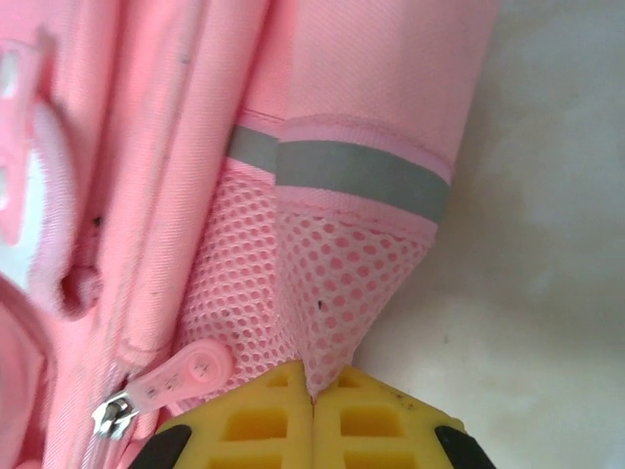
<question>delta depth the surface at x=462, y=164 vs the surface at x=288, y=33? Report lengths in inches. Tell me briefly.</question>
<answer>It's 0.9 in deeper.</answer>
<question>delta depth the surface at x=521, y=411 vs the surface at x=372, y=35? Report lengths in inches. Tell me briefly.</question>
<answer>It's 1.3 in deeper.</answer>
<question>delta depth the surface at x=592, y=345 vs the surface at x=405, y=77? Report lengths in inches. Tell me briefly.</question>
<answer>It's 1.0 in deeper.</answer>
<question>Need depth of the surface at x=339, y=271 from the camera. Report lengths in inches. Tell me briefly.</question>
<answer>Estimated at 3.0 in.</answer>
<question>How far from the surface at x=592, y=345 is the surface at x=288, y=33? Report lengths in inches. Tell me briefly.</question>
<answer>They're about 4.4 in apart.</answer>
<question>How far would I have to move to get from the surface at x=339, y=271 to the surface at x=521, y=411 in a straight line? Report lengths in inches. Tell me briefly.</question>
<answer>Straight line: 3.0 in.</answer>
